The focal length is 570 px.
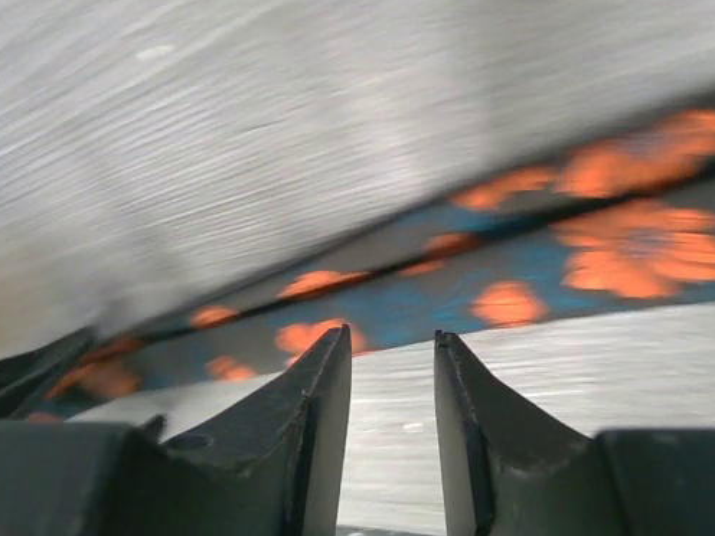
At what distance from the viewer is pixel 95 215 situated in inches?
10.91

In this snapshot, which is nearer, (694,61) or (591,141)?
(694,61)

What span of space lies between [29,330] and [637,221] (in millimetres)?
371

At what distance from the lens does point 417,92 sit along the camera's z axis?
173mm

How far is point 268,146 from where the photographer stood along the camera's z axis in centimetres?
21.0

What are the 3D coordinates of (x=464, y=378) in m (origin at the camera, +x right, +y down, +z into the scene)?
(0.019, 0.020, 0.100)

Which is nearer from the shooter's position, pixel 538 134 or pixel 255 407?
pixel 255 407

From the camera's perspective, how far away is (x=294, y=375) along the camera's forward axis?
0.10 metres

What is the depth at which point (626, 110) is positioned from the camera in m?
0.15

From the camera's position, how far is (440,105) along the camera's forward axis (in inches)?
6.80

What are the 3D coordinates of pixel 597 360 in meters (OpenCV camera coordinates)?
(0.090, 0.035, 0.206)

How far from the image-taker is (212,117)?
0.21 meters

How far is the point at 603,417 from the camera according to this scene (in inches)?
8.71

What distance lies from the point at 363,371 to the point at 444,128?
0.13 meters

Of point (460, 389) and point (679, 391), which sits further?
point (679, 391)

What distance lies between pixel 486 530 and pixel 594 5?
0.13m

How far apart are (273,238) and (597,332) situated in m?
0.13

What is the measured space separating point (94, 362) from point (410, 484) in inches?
7.95

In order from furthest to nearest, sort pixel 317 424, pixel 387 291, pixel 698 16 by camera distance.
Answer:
pixel 387 291 > pixel 698 16 > pixel 317 424

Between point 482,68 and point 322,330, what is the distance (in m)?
0.13

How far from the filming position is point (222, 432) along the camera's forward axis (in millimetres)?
76

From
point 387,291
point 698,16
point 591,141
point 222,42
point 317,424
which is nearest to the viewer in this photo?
point 317,424

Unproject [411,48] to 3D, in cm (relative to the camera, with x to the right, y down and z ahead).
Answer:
(1.6, -6.5, 16.6)
